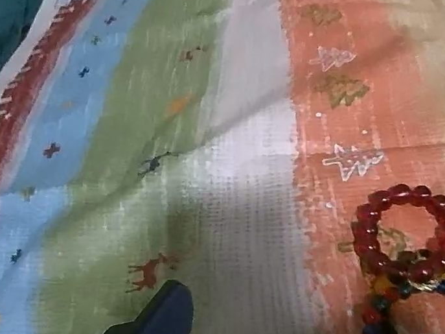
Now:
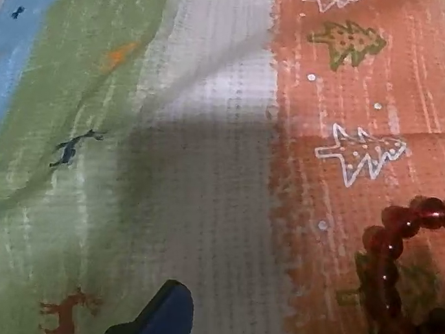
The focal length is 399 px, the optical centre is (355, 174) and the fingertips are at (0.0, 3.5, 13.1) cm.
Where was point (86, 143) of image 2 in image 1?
[167, 159]
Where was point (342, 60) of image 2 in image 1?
[339, 102]
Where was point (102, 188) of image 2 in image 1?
[178, 188]
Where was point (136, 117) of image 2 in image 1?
[200, 143]
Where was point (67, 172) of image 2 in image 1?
[154, 177]
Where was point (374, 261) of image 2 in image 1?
[363, 225]
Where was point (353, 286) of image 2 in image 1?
[349, 240]
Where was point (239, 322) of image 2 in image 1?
[274, 264]
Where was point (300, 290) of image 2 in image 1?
[314, 244]
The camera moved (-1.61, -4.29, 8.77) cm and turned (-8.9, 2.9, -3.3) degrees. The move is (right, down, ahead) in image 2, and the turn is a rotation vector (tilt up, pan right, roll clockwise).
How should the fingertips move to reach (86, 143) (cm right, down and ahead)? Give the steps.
Match in image 1: (167, 159)
Lens distortion: significant, but it mostly cancels in the depth
Corrected for the turn = (167, 159) rotated by (8.9, -2.9, 3.3) degrees = (141, 83)
Disparity in y = 83 - 143 = -60 px
Pixels from centre = 83 - 174 = -91 px
Depth = (focal length * move down - pixels from centre * move ahead) / disparity = (399 * (-4.29) - (-91) * 8.77) / (-60) = (-1711.71 - (-798.07)) / (-60) = -913.64 / (-60) = 15.2 cm
Right of the camera ≈ -12.3 cm
Down from the camera ≈ -1.4 cm
Offset = (right, down, depth) - fingertips = (-12.3, -1.4, 15.2) - (0.0, 3.5, 13.1) = (-12.3, -4.9, 2.1) cm
Between the fingers? no
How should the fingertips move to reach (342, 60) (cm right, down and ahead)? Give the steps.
Match in image 1: (339, 102)
Lens distortion: too large to triangulate
Depth ≈ 20.4 cm
Right of the camera ≈ -0.6 cm
Down from the camera ≈ -6.0 cm
Offset = (right, down, depth) - fingertips = (-0.6, -6.0, 20.4) - (0.0, 3.5, 13.1) = (-0.6, -9.5, 7.3) cm
Between the fingers? no
